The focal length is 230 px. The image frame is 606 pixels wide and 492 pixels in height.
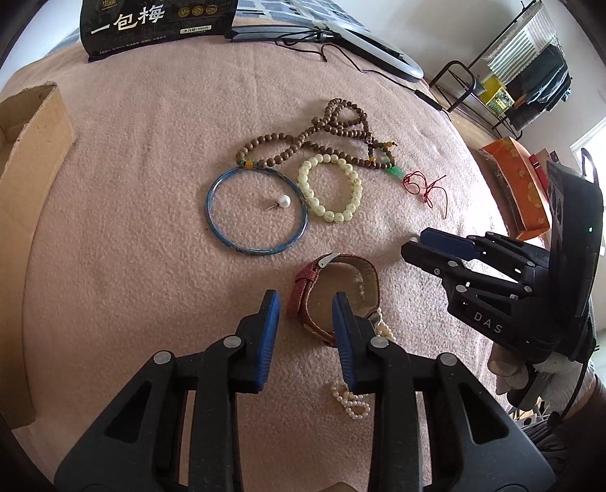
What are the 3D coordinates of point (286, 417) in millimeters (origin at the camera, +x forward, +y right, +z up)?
(113, -11, -110)

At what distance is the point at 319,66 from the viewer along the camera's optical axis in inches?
10.56

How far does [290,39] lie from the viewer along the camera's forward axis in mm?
273

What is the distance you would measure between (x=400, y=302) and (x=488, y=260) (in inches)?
3.49

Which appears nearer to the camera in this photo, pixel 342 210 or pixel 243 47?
pixel 342 210

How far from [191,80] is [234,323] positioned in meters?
0.23

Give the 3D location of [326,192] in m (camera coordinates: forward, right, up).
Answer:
(0.182, 0.018, 0.036)

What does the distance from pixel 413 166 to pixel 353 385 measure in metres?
0.25

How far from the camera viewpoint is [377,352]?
6.9 centimetres

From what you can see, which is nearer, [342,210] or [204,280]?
[204,280]

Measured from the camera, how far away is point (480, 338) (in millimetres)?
194

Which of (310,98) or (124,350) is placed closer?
(124,350)

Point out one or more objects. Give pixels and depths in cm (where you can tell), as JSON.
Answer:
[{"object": "red leather-strap watch", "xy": [303, 287], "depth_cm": 13.0}, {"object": "pale green bead bracelet", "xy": [329, 215]}, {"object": "cardboard box", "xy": [34, 151]}, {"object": "blue bangle", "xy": [224, 235]}, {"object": "white pearl strand", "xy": [350, 403]}]

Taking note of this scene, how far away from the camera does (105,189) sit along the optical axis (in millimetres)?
120

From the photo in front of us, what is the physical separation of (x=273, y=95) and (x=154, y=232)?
178mm

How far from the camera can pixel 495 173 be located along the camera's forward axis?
117.3cm

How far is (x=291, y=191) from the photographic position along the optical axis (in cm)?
17.1

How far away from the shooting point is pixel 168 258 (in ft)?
0.41
